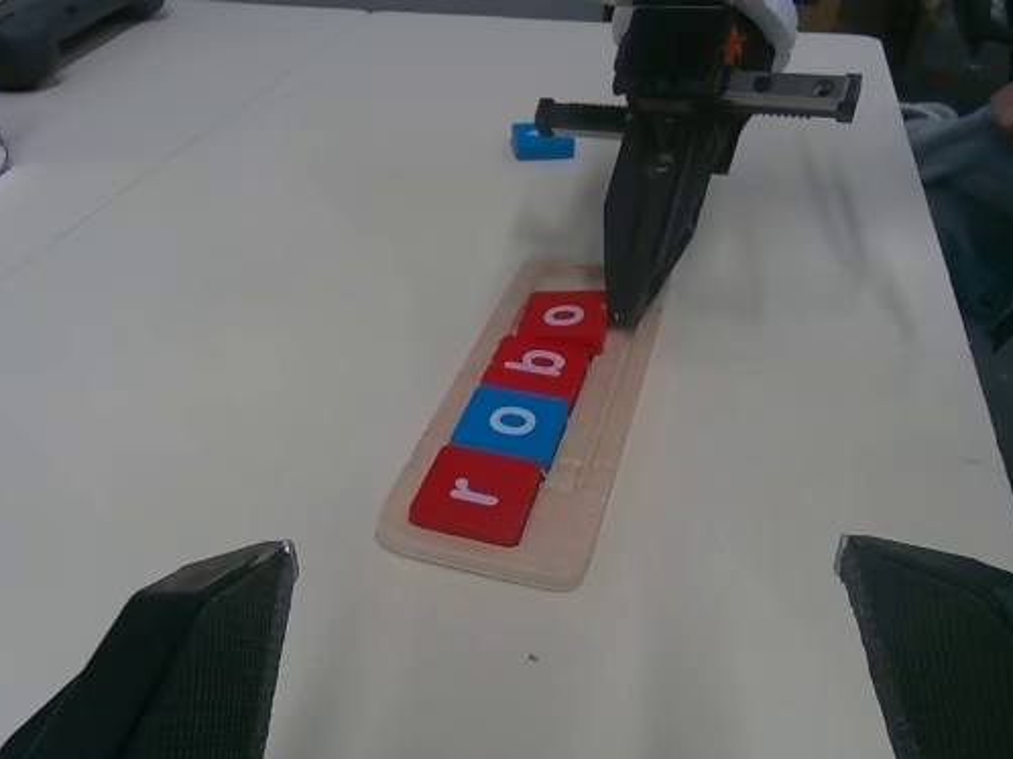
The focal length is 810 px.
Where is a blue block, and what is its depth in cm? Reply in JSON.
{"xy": [505, 422], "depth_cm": 26.6}
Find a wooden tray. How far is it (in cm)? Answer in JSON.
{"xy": [558, 540], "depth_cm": 23.4}
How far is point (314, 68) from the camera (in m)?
0.536
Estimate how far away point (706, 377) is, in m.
0.291
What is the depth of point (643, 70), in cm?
28.0
